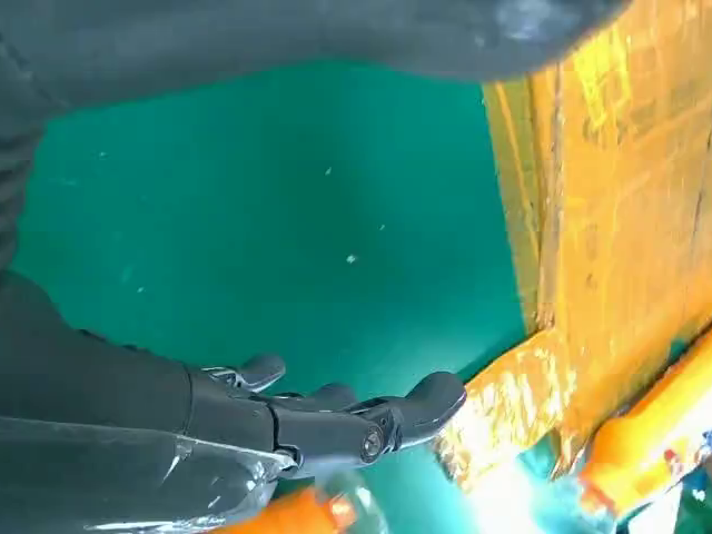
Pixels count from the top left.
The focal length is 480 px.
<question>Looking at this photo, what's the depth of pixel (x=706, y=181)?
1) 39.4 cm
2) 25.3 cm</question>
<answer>1</answer>
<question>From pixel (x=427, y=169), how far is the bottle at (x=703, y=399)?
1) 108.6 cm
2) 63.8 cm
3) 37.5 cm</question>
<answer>3</answer>
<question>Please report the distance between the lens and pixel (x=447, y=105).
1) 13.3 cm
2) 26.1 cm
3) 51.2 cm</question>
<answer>2</answer>
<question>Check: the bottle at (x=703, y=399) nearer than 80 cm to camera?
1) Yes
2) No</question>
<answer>1</answer>
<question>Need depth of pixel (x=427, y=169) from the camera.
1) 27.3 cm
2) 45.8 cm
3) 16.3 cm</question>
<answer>1</answer>
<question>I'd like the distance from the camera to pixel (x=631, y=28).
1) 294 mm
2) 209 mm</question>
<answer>1</answer>
